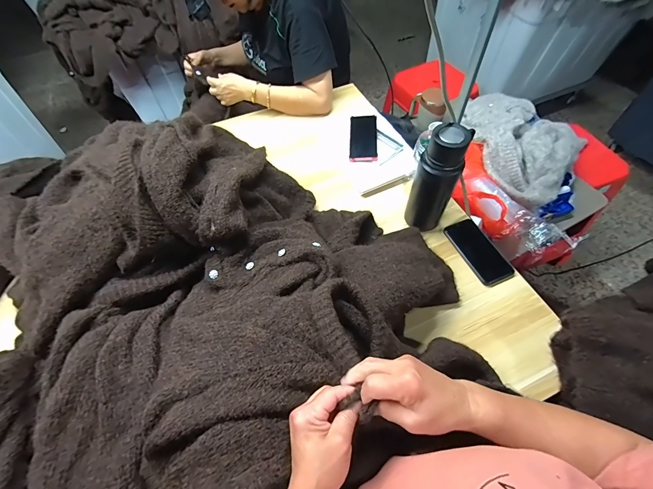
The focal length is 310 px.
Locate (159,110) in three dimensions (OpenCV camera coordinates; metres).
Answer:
(-0.713, -0.570, 1.343)

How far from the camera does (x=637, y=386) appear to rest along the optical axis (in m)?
0.460

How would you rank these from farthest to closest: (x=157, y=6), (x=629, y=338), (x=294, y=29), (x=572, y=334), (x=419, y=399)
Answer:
(x=157, y=6)
(x=294, y=29)
(x=572, y=334)
(x=629, y=338)
(x=419, y=399)

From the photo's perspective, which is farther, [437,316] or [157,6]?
[157,6]

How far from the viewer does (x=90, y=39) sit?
1044 mm

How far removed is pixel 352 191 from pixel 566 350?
533 millimetres

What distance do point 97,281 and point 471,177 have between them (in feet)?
2.849

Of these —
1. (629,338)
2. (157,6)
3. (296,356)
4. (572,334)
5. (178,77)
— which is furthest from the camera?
(178,77)

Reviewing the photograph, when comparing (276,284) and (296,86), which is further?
(296,86)

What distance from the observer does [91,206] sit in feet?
1.749

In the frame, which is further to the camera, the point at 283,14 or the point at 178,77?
the point at 178,77

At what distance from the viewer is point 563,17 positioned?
133.2 centimetres

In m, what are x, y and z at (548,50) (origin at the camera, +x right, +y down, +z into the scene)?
(1.068, -0.931, 1.512)

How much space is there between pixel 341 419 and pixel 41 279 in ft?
1.755

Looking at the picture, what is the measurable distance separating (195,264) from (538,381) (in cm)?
63.3

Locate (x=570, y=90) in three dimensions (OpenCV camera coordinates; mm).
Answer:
(1418, -892, 1825)

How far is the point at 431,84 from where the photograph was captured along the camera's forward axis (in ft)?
4.553

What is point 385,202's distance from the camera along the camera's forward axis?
0.770 metres

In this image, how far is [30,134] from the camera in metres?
1.378

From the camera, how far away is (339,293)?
0.446 meters

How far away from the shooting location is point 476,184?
33.04 inches

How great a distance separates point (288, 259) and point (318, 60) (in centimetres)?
64.1

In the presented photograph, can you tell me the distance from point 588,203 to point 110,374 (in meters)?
1.277
